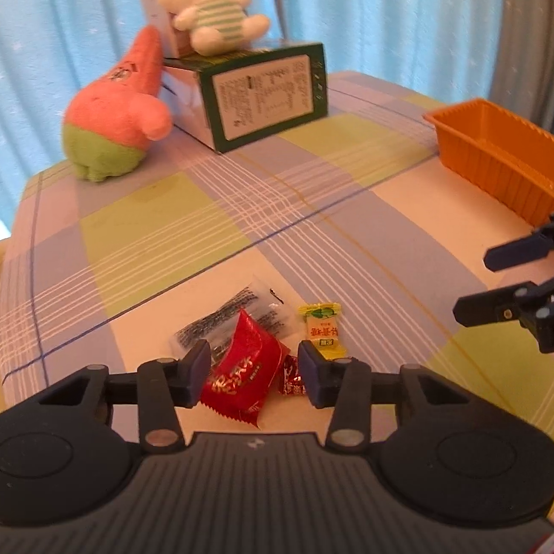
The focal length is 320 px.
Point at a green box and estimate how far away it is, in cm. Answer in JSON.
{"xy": [231, 100], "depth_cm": 36.6}
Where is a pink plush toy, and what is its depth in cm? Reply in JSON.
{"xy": [115, 116], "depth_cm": 35.0}
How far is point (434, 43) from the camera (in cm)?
66.6
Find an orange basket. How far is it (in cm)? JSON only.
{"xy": [503, 160], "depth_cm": 24.7}
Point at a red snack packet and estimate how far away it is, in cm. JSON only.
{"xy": [236, 387], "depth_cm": 17.0}
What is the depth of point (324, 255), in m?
0.273
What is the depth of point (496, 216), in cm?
28.1
